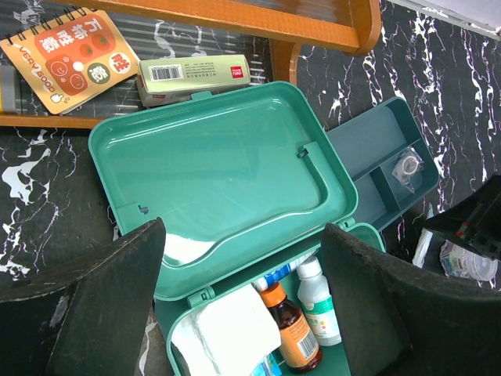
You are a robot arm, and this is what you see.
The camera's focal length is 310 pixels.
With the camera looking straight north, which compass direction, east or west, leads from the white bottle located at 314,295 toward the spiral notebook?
West
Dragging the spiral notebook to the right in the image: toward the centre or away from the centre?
Toward the centre
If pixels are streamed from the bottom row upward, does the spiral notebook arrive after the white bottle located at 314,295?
Yes
